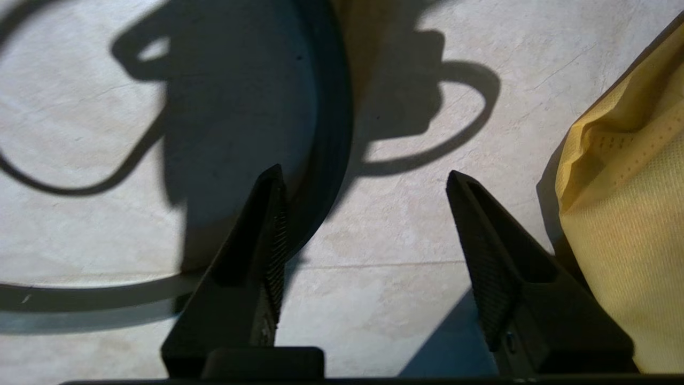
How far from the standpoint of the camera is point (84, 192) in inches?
6.41

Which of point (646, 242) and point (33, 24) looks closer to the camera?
point (33, 24)

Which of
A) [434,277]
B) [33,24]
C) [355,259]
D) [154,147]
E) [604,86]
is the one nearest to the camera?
[33,24]

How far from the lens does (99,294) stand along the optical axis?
0.203 meters

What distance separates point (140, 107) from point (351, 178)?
107 millimetres

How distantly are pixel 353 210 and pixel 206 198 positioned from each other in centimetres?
8.6

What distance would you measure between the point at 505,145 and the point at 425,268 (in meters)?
0.123

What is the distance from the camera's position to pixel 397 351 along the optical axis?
0.399m

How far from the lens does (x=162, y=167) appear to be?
163mm

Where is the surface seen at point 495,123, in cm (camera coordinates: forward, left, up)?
(19.0, -8.4, 3.9)

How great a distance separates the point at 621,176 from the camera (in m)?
0.179

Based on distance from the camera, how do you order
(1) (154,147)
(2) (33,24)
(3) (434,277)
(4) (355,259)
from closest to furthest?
(2) (33,24)
(1) (154,147)
(4) (355,259)
(3) (434,277)

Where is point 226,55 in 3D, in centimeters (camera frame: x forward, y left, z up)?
(13.5, 4.6, 5.4)

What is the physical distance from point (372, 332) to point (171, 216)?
0.799 feet

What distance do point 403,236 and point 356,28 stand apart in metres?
0.150

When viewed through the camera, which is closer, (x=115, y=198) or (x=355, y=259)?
(x=115, y=198)

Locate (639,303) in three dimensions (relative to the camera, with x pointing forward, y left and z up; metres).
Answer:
(0.196, -0.171, -0.063)

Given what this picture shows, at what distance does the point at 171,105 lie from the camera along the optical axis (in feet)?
0.472

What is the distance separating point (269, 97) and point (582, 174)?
0.178 meters

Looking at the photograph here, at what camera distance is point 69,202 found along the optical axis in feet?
0.542

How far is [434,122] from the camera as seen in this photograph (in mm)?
181

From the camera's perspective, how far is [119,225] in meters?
0.182

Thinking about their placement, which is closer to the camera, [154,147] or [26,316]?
[154,147]
